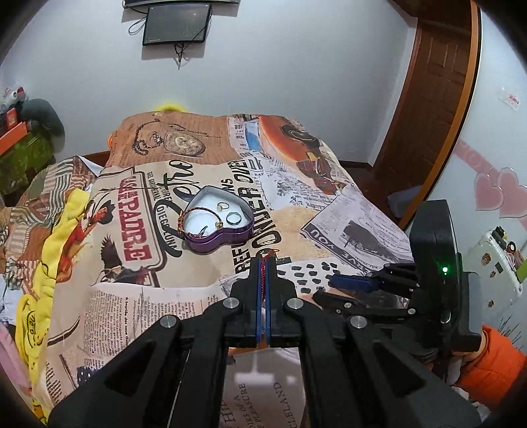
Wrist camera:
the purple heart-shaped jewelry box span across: 4.0 inches.
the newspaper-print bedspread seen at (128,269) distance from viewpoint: 8.1 inches.
